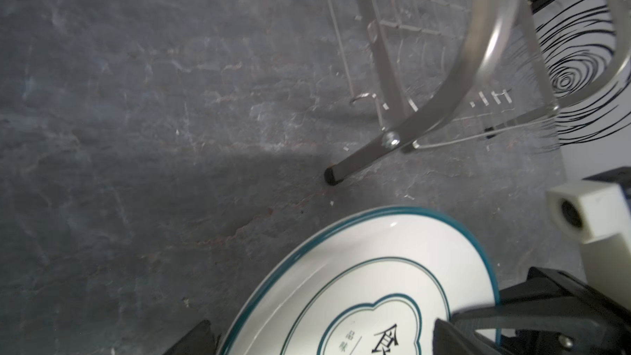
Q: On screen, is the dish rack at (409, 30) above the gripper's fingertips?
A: Yes.
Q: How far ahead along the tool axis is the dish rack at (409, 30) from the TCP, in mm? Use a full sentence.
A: Counting only the direction the gripper points, the dish rack at (409, 30) is ahead of the jaw tips by 302 millimeters.
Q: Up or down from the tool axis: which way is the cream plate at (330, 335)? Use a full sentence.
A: In the gripper's own frame, pointing straight at the cream plate at (330, 335) requires the gripper to move down.
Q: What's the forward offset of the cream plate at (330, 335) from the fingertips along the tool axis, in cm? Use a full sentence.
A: The along-axis distance from the fingertips to the cream plate at (330, 335) works out to 2.8 centimeters.
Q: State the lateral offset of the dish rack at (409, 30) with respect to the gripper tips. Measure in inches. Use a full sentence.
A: Measured sideways from the fingers, the position of the dish rack at (409, 30) is 4.5 inches right.
